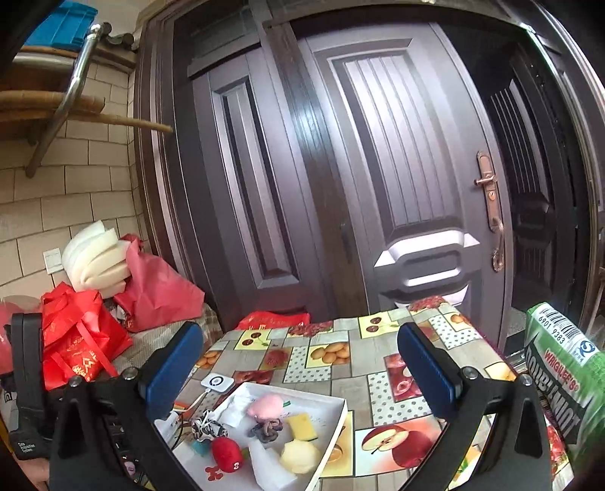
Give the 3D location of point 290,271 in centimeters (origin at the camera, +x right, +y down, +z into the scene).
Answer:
(-4.0, 7.1, 103.3)

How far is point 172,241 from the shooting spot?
90.7 cm

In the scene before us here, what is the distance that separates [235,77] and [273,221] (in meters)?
0.778

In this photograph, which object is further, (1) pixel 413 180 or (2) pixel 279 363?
(1) pixel 413 180

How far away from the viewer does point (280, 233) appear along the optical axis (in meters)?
1.003

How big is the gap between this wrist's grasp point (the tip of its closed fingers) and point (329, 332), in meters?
0.618

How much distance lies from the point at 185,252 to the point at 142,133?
640 millimetres

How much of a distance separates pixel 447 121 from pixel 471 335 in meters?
0.861

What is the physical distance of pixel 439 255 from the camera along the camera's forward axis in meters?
0.872

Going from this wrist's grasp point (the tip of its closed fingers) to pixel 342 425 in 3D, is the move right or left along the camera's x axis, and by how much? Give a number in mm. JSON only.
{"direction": "right", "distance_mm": 74}

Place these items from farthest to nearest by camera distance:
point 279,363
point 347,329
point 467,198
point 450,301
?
point 450,301 → point 467,198 → point 347,329 → point 279,363

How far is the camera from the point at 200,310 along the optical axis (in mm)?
791

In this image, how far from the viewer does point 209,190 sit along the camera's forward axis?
1041 millimetres

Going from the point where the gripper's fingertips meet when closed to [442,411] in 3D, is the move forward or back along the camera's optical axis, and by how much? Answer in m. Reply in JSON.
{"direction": "back", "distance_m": 0.069}

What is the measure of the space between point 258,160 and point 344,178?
1.249 feet

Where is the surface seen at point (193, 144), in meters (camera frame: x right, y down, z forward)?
(-0.514, -0.538, 0.946)

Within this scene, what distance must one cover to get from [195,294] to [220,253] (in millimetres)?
301

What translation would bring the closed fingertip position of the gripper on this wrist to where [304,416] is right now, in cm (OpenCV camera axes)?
(0.8, 26.6, 23.2)

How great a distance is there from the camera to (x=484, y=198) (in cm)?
76.4

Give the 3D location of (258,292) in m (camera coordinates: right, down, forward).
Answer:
(-0.199, 0.178, 1.096)

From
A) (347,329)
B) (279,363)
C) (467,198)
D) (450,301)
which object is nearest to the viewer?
(279,363)

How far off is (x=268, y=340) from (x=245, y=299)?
419 mm

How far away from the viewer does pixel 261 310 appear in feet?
3.657

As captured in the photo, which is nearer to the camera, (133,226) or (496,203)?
(496,203)

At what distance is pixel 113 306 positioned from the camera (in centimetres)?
63.8

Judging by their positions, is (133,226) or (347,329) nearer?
(347,329)

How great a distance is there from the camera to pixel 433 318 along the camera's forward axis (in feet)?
1.903
